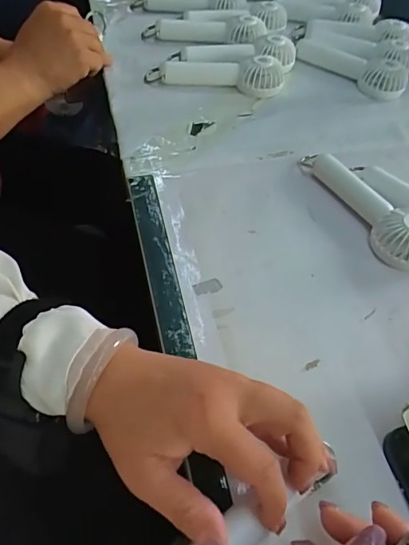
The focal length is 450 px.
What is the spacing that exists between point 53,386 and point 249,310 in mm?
164

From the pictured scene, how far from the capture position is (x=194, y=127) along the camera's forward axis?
50.3 centimetres

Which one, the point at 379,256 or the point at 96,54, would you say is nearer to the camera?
the point at 379,256

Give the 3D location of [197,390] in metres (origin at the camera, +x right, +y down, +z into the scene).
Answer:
(-0.004, 0.065, 0.246)

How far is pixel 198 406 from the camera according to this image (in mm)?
239

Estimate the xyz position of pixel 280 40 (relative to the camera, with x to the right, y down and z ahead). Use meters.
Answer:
(0.095, -0.291, 0.571)

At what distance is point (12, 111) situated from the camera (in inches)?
17.82

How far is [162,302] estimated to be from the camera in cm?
36.2

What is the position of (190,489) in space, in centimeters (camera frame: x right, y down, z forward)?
(-0.7, 11.1, 22.7)

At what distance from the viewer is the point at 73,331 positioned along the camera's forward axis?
26.9 cm

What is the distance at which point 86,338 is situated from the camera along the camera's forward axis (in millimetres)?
267

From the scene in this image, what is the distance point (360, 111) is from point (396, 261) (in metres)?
0.24

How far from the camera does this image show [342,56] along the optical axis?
1.966ft

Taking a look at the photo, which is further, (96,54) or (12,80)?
(96,54)

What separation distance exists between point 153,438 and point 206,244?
0.659 feet

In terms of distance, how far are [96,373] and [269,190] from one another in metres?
0.27

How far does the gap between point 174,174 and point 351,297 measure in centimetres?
21.1

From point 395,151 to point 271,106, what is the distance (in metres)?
0.15

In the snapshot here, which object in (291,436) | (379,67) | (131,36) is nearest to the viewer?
(291,436)

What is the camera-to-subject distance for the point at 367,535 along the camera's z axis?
0.22 m

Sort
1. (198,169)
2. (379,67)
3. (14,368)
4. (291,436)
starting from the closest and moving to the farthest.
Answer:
(291,436) → (14,368) → (198,169) → (379,67)

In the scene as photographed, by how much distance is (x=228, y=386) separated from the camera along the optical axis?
249 millimetres

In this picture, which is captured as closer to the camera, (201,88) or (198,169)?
(198,169)
